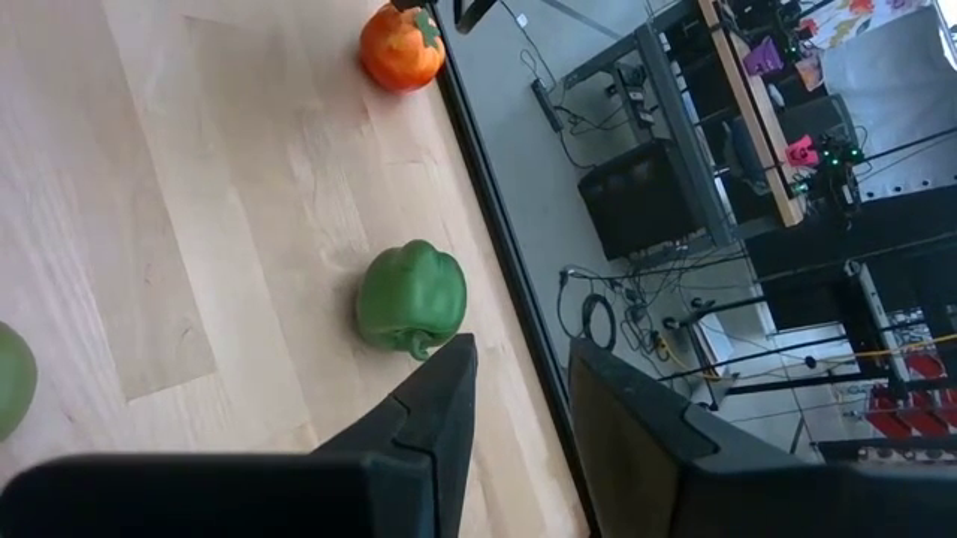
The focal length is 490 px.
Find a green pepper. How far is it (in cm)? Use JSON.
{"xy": [410, 305], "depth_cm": 33.7}
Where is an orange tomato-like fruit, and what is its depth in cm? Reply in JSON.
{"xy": [399, 42], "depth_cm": 43.3}
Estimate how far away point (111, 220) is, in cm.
27.7
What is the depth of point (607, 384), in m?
0.081
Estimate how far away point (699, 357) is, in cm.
283.8
